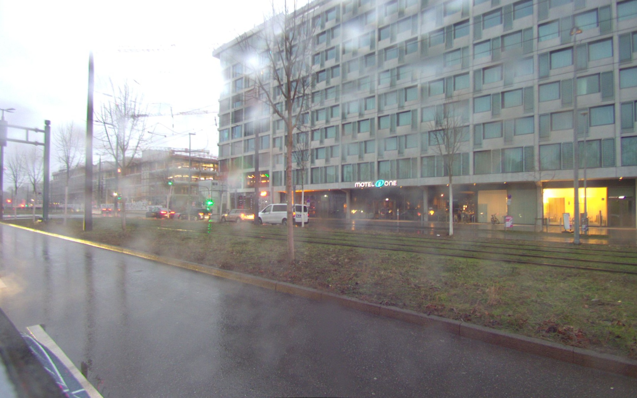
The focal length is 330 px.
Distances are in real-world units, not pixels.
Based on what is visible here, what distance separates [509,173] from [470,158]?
3964 millimetres

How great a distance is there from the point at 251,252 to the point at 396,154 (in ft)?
111

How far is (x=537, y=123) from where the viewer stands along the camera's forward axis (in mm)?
31098

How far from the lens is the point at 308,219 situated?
26.9 metres

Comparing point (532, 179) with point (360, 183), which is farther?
point (360, 183)

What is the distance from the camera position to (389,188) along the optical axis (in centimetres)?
4344

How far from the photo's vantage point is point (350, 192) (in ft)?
156

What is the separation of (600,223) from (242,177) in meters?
52.7

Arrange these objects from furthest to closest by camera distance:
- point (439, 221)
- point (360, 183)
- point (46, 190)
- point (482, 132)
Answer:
point (360, 183), point (439, 221), point (482, 132), point (46, 190)

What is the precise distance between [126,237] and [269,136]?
4740 centimetres

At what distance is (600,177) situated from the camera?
2843cm

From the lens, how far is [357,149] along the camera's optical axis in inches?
1754

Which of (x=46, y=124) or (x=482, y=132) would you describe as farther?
(x=482, y=132)

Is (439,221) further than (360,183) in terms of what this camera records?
No

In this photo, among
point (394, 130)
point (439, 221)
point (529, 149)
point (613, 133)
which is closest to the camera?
point (613, 133)

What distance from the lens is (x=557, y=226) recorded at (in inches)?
1242

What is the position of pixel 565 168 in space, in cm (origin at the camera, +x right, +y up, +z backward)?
(2261, 256, -2967)

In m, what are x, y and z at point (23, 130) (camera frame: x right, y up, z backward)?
(-20.21, 4.55, -23.05)

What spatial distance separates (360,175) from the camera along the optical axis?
4450cm

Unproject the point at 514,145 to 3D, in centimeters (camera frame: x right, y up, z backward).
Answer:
(1963, 499, -3230)

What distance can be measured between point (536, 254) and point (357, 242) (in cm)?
534

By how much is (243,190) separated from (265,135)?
11.5m

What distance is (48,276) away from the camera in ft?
23.0
